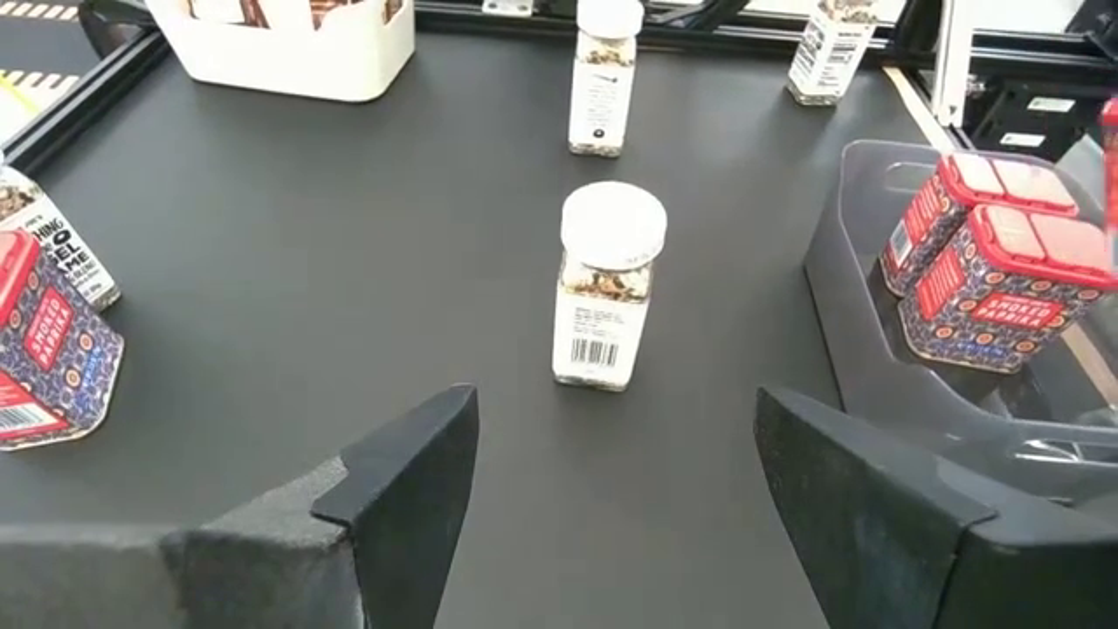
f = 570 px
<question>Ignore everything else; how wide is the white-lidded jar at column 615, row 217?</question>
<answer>4.0 cm</answer>
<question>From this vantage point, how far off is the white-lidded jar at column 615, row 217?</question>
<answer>24.4 cm</answer>
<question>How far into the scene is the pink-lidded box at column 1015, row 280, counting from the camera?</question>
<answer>28.1 cm</answer>
